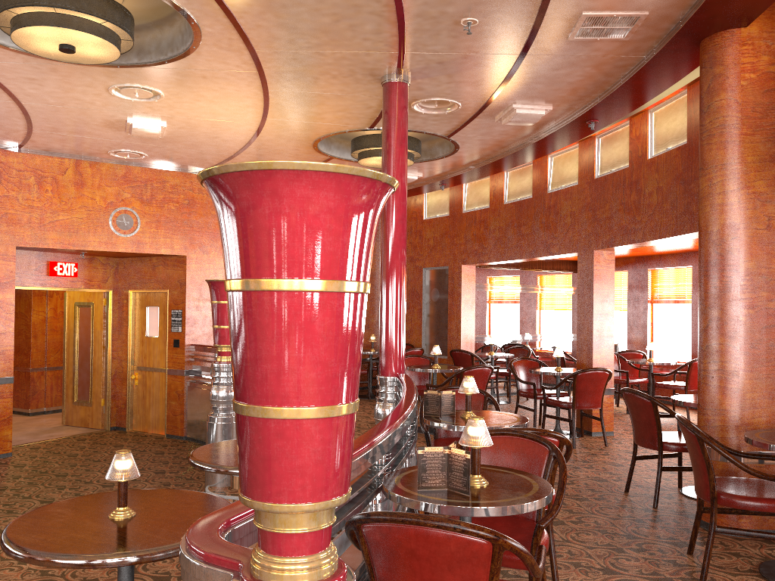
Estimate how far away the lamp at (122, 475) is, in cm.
261.0
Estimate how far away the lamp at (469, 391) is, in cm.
411.6
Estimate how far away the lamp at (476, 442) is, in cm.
254.1
